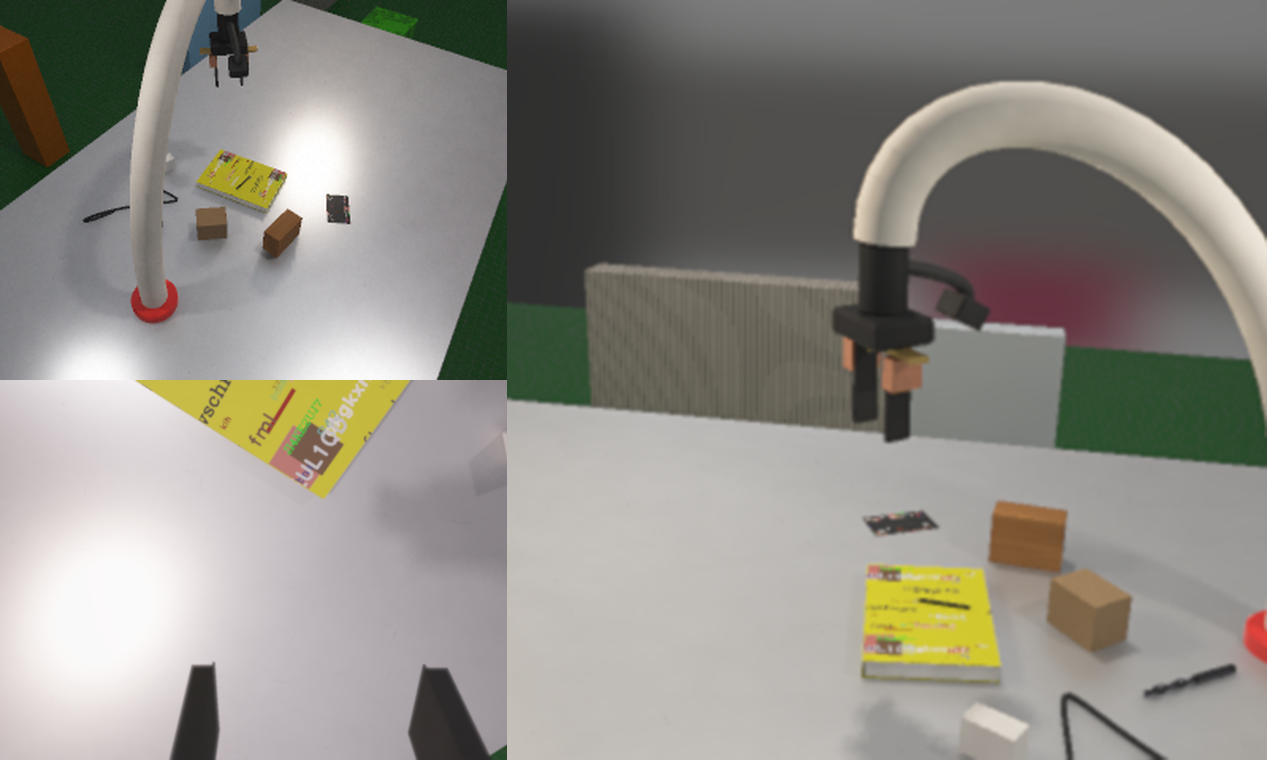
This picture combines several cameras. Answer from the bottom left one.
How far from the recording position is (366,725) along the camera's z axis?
43.5 centimetres

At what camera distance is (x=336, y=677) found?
1.341 feet

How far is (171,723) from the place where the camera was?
44.5cm

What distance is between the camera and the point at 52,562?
36.9cm

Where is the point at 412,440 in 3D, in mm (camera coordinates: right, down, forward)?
(107, -88, 311)

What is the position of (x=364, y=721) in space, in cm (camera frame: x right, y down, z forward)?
(10.4, 14.2, 43.2)

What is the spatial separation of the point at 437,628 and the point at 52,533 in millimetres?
315

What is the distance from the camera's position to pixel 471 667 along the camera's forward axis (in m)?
0.397

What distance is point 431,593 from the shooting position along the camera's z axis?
36.5cm

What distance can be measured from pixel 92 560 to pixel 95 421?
107 mm

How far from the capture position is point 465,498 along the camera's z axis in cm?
32.7

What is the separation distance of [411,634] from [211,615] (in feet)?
0.550

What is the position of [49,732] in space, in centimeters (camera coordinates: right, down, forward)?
(-20.0, 15.9, 45.8)

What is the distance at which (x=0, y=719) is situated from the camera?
45.3 cm

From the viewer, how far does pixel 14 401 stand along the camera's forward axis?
313 millimetres

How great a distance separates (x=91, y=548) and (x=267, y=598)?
5.62 inches
